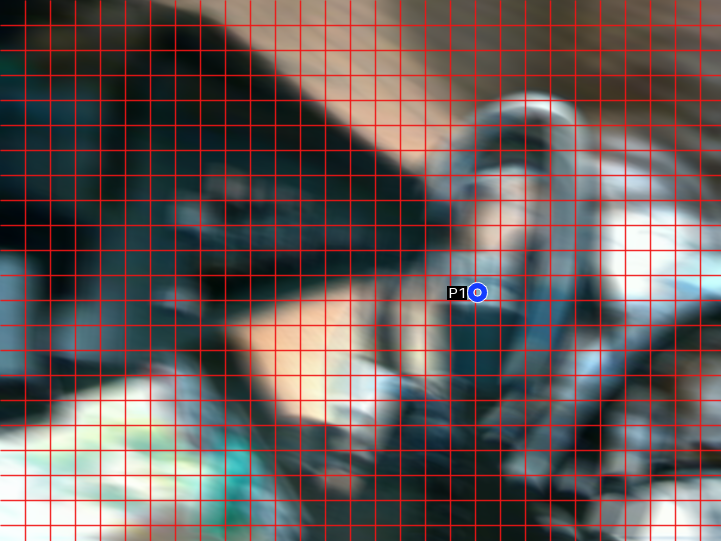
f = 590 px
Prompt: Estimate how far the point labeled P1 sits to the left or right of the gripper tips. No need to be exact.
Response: 1 centimetre right

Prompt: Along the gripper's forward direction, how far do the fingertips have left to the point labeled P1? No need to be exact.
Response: 3 centimetres

